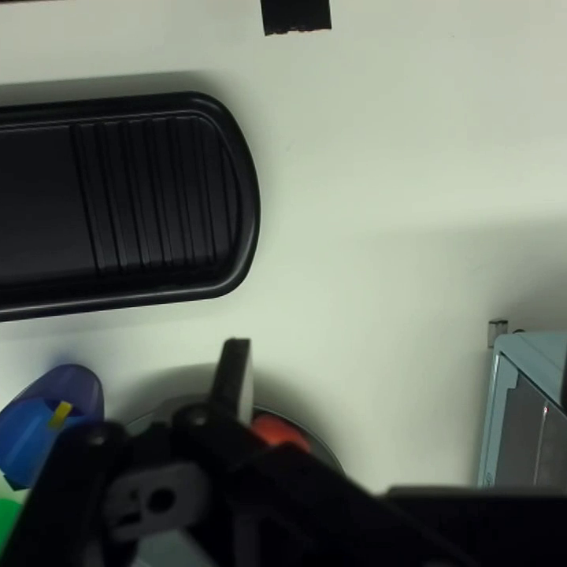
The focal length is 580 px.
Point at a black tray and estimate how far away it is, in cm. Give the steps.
Position in the image: (75, 205)
Opposite edges: (66, 103), (83, 310)
Apparent size = √((83 − 66)² + (310 − 103)²) = 208 px
Physical size ≈ 15.3 cm
Depth = focal length × physical size ÷ apparent size = 580 × 15.3 ÷ 208 = 42.7 cm
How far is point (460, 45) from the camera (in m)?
0.450
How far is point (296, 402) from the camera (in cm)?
52.7
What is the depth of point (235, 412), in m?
0.125
